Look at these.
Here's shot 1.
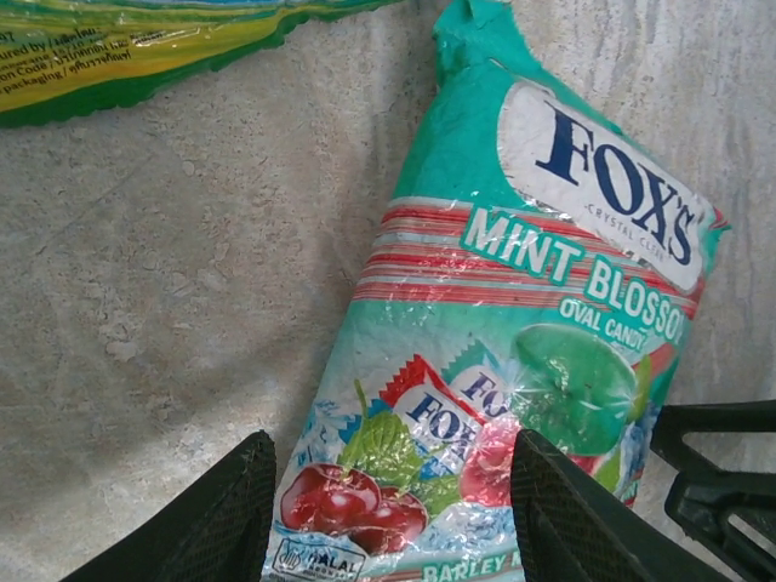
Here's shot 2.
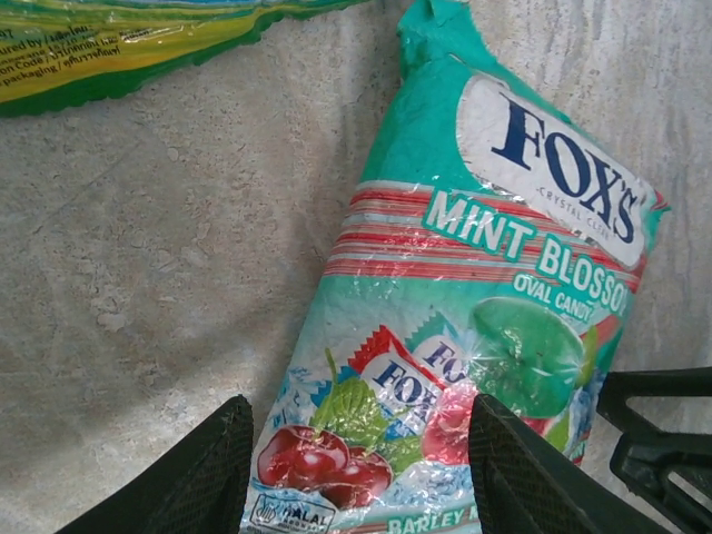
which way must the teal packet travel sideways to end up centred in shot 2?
Left.
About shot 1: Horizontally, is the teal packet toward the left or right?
Right.
